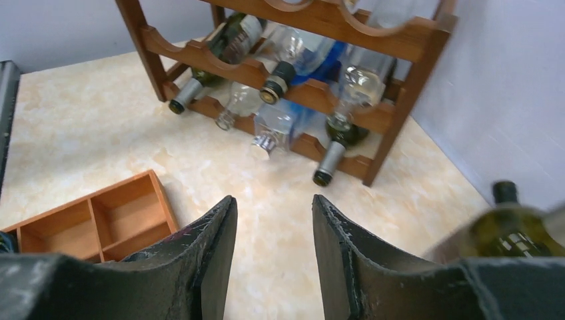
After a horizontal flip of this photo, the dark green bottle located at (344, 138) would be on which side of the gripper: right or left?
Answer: Left.
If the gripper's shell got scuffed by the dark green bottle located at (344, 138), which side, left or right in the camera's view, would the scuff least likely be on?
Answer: Left.
